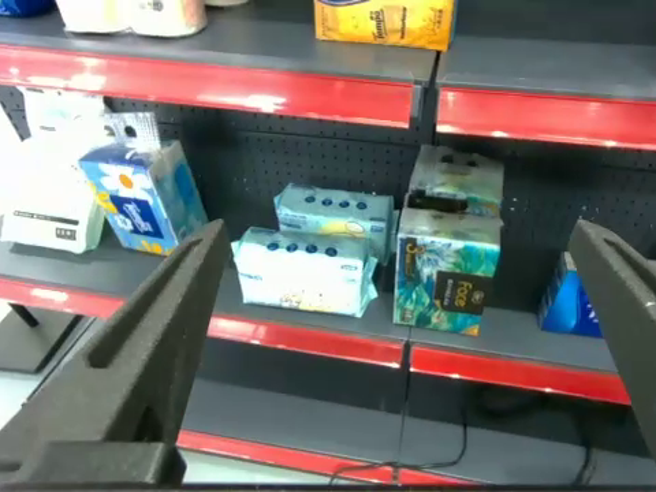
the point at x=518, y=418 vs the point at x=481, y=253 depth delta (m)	0.376
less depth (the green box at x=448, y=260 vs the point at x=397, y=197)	green box at x=448, y=260
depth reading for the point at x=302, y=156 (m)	0.872
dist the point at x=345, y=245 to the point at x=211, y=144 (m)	0.380
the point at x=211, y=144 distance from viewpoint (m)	0.908
